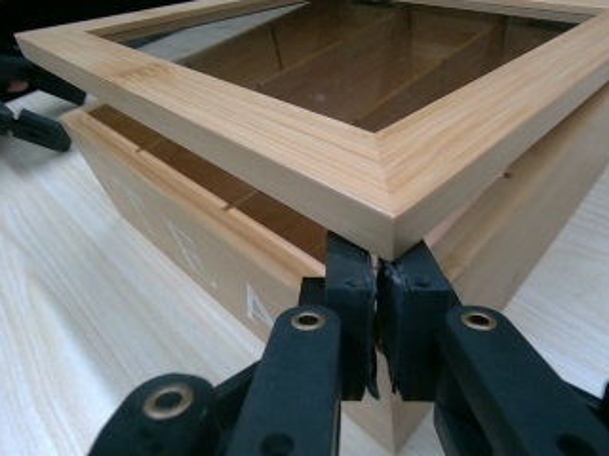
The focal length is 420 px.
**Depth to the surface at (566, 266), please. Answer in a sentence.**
Looking through the camera, the surface at (566, 266) is about 7.6 in away.

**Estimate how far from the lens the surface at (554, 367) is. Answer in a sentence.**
The estimated depth of the surface at (554, 367) from the camera is 6.3 in.

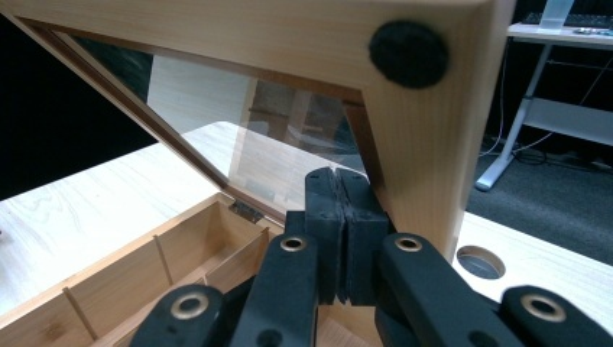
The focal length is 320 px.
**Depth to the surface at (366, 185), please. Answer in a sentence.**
Looking through the camera, the surface at (366, 185) is about 3.9 in away.

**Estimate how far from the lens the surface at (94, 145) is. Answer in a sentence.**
The estimated depth of the surface at (94, 145) from the camera is 42.0 in.

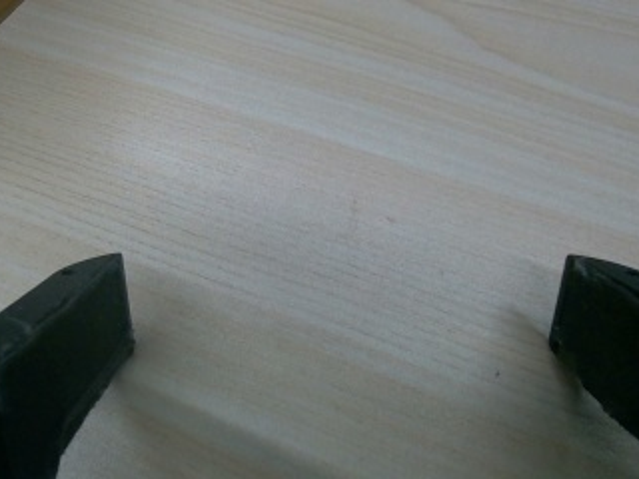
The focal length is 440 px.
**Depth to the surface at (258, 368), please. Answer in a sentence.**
Looking through the camera, the surface at (258, 368) is about 3.8 in away.

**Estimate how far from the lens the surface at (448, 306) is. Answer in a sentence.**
The estimated depth of the surface at (448, 306) from the camera is 4.1 in.

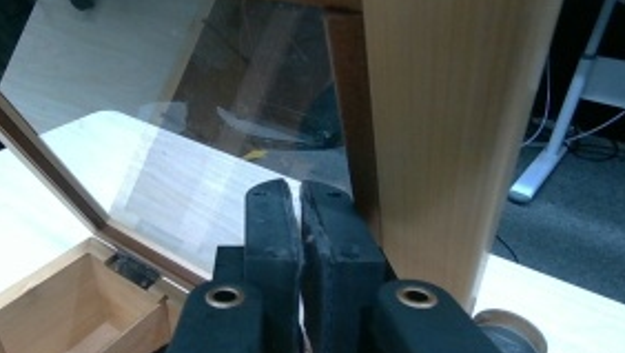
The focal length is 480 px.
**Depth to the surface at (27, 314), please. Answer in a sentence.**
Looking through the camera, the surface at (27, 314) is about 10.2 in away.

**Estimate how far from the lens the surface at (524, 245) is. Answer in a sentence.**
The estimated depth of the surface at (524, 245) from the camera is 56.0 in.

